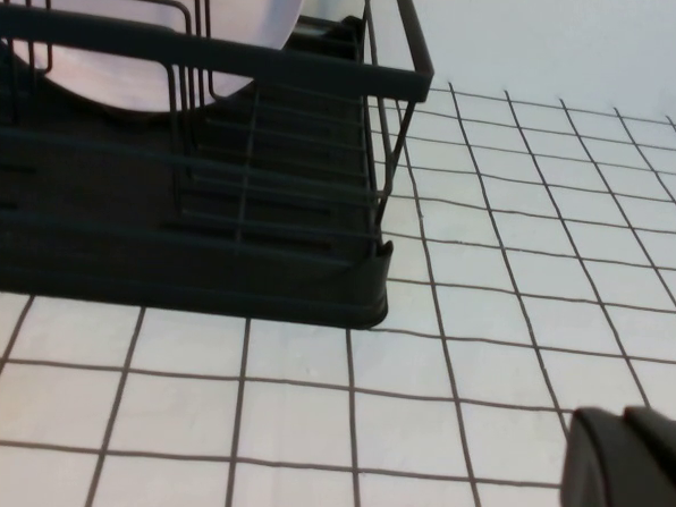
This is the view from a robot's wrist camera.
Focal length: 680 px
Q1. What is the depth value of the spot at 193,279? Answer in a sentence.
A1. I'd say 10.9 inches.

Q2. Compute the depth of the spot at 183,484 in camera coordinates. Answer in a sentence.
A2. Its depth is about 8.7 inches.

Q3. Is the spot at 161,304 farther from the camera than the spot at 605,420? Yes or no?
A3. Yes.

